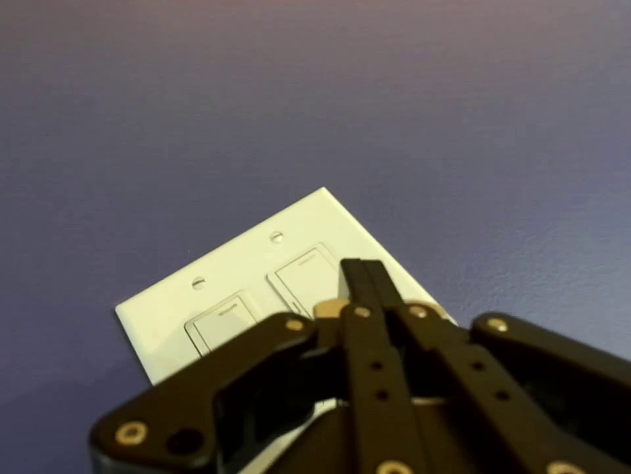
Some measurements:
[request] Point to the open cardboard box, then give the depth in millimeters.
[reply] open cardboard box not visible
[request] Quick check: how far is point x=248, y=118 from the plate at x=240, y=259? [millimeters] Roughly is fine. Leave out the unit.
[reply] 94
